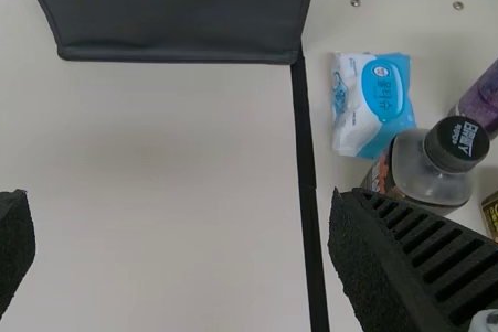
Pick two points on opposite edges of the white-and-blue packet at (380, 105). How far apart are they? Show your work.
True size ~ 8.7 cm
Opposite edges: (332, 106), (411, 105)
Size in the image = sqrt((411 - 332)**2 + (106 - 105)**2) = 79 px
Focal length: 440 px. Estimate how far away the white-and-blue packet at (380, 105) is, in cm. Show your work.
Depth = focal length * true size / size in the image = 440 * 8.7 / 79 = 48.5 cm
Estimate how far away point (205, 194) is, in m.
0.470
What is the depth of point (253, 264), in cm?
43.8
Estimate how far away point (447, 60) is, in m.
0.557
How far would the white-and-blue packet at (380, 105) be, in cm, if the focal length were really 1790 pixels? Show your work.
Depth = focal length * true size / size in the image = 1790 * 8.7 / 79 = 197.1 cm
